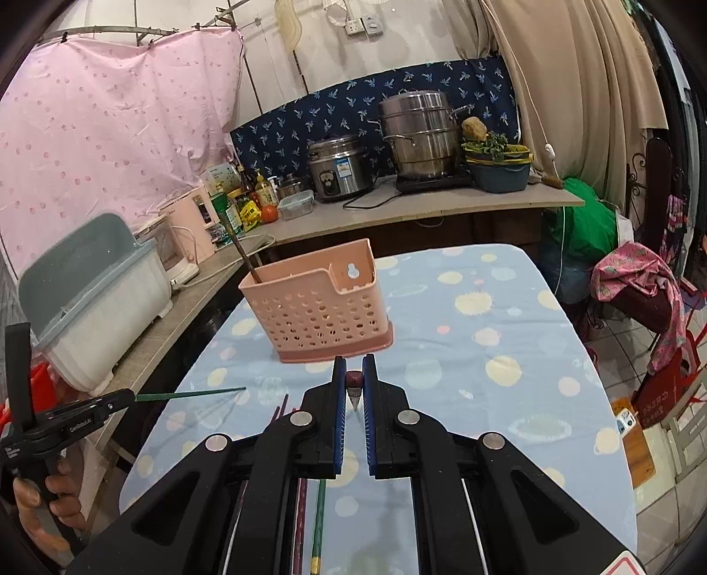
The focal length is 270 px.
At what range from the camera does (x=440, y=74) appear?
88.9cm

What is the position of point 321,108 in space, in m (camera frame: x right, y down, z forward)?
(-0.164, -0.901, 1.076)

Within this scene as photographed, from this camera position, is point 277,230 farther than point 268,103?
No

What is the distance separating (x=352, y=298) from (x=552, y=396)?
27.9cm

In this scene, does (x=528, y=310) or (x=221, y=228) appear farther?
(x=221, y=228)

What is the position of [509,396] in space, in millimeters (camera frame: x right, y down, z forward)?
(177, 113, 264)

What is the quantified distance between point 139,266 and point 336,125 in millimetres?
1069

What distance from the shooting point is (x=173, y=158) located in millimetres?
866

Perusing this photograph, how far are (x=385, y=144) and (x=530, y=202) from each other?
2.552 ft

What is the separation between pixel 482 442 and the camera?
2.38 inches

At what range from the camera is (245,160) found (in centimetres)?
129.7

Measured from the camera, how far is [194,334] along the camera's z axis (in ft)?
2.417

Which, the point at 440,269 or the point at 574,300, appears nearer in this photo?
the point at 440,269

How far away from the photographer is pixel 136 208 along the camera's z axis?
2.319 feet

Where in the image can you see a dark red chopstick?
(354, 387)

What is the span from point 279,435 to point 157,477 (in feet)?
1.380

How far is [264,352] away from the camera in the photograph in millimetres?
459

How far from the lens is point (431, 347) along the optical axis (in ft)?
1.192
